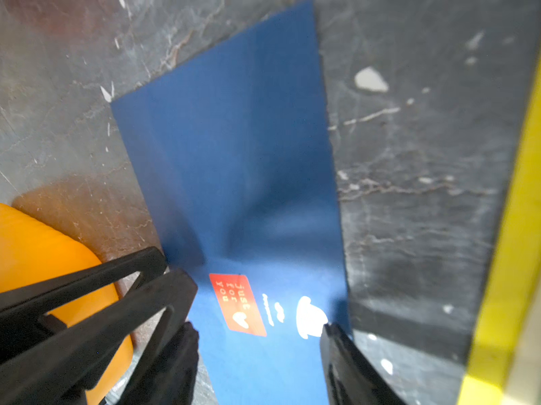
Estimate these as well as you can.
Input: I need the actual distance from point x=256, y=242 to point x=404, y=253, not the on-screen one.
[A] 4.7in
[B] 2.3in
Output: [B]
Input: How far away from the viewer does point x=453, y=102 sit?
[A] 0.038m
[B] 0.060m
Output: [B]
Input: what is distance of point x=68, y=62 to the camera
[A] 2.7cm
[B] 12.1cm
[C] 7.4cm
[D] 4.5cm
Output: [B]
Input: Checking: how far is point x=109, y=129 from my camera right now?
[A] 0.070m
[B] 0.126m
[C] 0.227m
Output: [B]
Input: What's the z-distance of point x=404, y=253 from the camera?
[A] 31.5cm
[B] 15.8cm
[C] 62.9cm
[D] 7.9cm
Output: [D]
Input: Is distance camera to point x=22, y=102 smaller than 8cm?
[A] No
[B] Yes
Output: [A]
